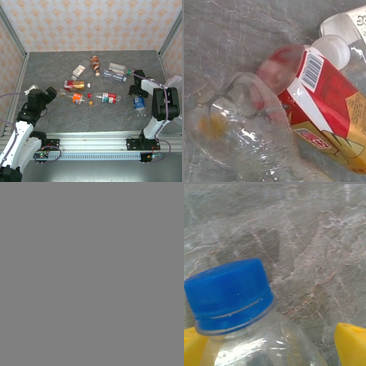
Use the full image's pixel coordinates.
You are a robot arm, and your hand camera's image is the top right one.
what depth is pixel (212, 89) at The z-distance from the camera to pixel (212, 89) is 27.4 centimetres.
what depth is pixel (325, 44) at The z-distance from the camera to pixel (325, 44) is 34.0 centimetres.
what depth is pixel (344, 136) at The z-distance from the camera to pixel (344, 136) is 29.0 centimetres.
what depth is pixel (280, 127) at The z-distance from the camera to pixel (280, 127) is 23.4 centimetres.
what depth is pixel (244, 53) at The z-distance from the camera to pixel (244, 53) is 30.8 centimetres.
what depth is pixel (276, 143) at The z-distance from the camera to pixel (276, 143) is 23.1 centimetres.
